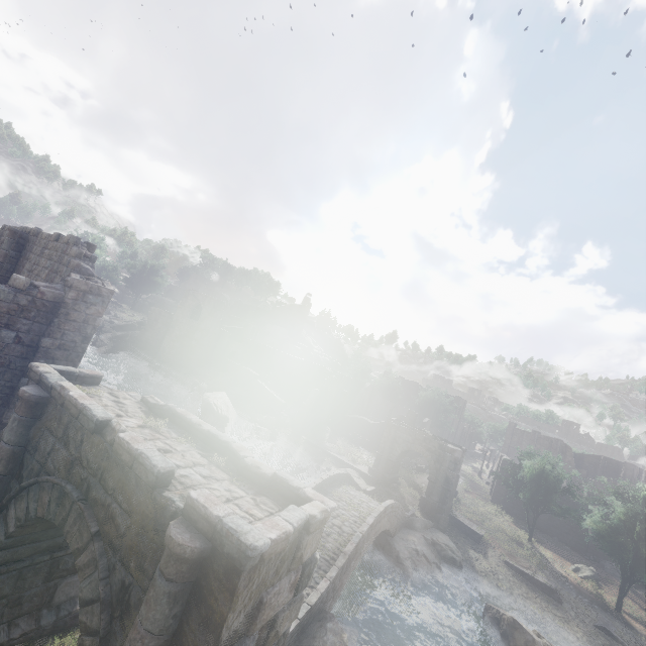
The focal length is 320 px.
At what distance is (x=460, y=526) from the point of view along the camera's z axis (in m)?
28.5

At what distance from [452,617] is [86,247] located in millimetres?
27386

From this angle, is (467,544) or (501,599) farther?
(467,544)

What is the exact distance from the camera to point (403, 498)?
3100 cm

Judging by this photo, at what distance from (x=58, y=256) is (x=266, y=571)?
1487 centimetres

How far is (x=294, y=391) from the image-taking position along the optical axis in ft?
174

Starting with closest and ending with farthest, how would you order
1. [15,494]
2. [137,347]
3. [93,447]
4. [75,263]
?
[93,447] < [15,494] < [75,263] < [137,347]

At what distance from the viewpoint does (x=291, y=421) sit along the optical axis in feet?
135

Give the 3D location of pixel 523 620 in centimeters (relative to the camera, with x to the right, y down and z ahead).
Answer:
(1333, 1977, 2148)

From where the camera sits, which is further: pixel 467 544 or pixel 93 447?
pixel 467 544

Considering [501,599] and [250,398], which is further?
[250,398]

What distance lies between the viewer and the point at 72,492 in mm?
5848

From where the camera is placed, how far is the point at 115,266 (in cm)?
7506

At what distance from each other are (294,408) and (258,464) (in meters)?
42.5

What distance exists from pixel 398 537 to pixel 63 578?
20.6 meters

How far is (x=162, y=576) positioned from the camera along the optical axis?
430cm

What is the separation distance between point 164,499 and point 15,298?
31.7ft

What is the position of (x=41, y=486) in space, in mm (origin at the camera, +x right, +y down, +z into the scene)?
(-5616, 3257, 6453)

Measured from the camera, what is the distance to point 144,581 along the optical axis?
475cm

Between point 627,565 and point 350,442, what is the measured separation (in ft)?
88.1

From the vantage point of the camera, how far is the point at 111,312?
58.2 metres

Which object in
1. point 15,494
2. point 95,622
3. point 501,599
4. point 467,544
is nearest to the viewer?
point 95,622

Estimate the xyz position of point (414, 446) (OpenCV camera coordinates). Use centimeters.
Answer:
(909, 1231, 3216)
